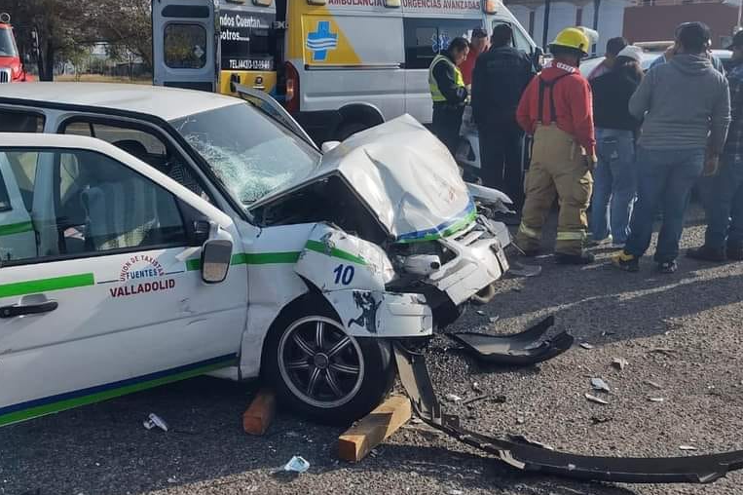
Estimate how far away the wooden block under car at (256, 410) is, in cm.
349.6
